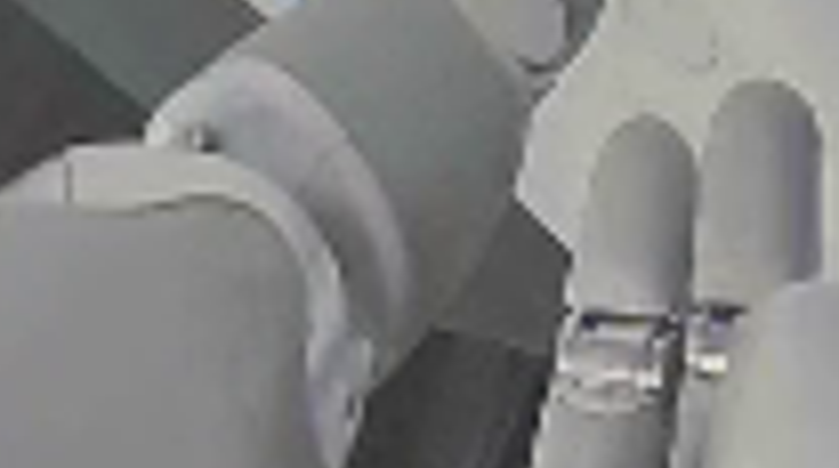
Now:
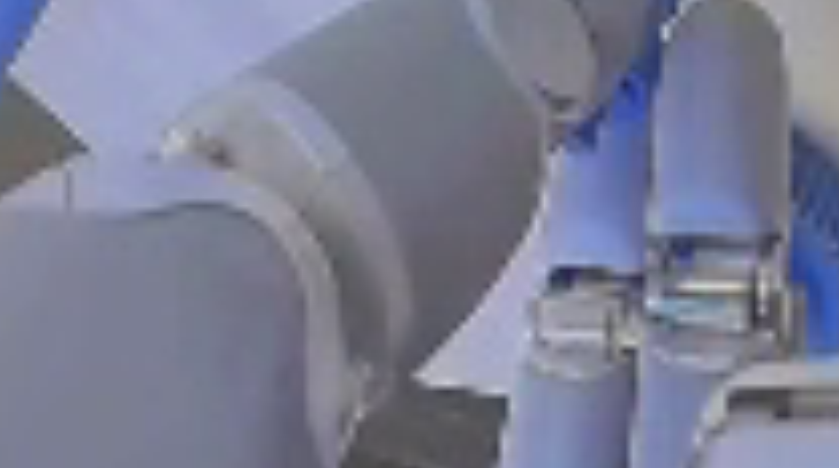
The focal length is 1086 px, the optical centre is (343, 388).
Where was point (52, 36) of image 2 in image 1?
out of view
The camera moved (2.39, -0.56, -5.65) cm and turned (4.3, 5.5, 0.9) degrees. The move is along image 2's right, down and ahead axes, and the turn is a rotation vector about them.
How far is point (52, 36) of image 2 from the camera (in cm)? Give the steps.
In image 1: out of view, so can't triangulate
Estimated depth ≈ 30.2 cm
